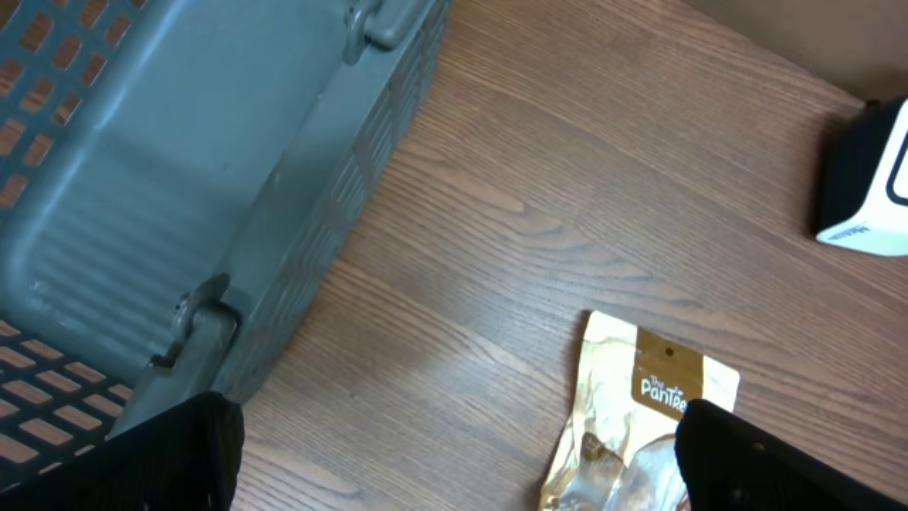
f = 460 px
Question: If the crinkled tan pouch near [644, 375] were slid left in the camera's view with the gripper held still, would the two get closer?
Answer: yes

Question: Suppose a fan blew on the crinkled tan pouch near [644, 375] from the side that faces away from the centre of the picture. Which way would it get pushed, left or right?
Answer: left

